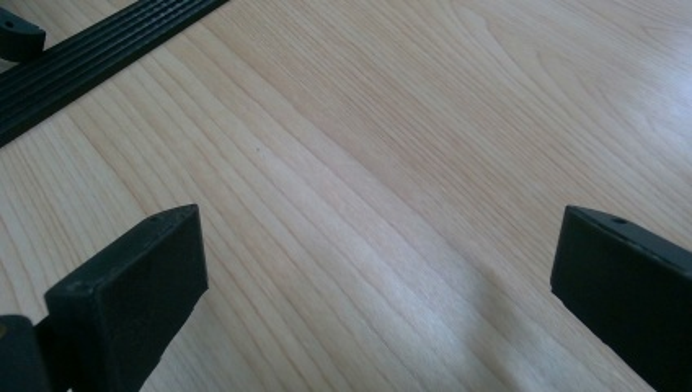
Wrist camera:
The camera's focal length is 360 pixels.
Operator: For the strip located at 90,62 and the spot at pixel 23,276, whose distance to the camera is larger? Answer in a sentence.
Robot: The strip located at 90,62 is deeper.
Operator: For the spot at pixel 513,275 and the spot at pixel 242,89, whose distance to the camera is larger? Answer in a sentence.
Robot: The spot at pixel 242,89 is deeper.
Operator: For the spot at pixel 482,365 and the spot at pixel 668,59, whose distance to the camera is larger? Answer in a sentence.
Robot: The spot at pixel 668,59 is deeper.
